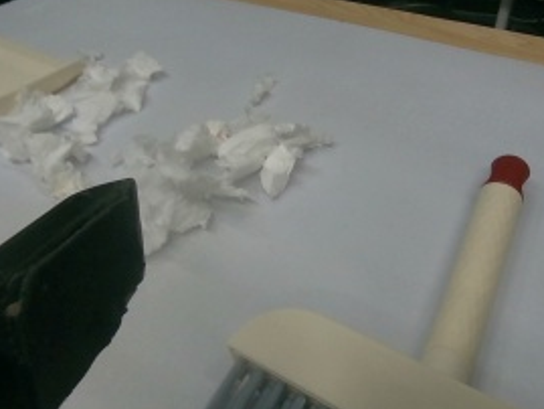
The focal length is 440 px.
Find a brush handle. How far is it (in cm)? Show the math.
Location: (468, 300)
Endpoints: (458, 258), (500, 272)
Apparent size = sqrt((500 - 458)^2 + (272 - 258)^2) = 44 px
Physical size ≈ 2.0 cm
Depth = focal length * physical size / apparent size = 440 * 2.0 / 44 = 20.0 cm
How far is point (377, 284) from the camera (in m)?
0.222
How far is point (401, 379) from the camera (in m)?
0.163
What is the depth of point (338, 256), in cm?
23.6
